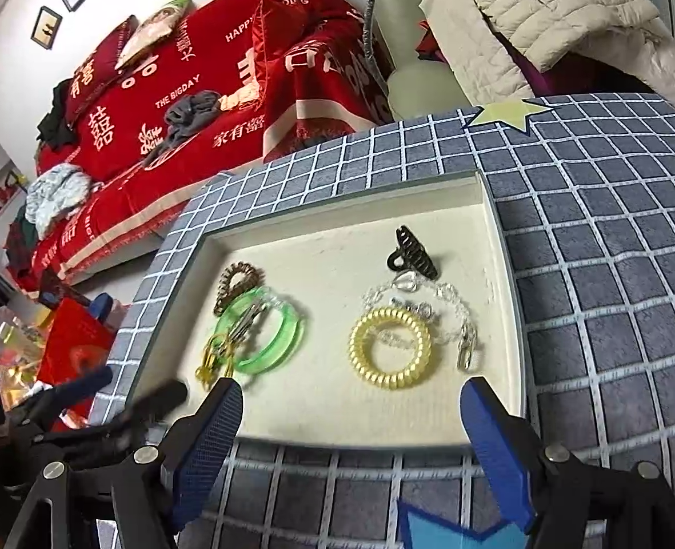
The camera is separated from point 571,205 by 10 inches.
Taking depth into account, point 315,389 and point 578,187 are 11 inches apart.
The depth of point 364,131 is 18 inches.
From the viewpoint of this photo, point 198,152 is 44 inches away.
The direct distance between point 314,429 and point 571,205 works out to 11 inches.
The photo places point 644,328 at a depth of 6 inches.
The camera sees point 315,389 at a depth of 9 inches.
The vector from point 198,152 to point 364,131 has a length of 35 inches.
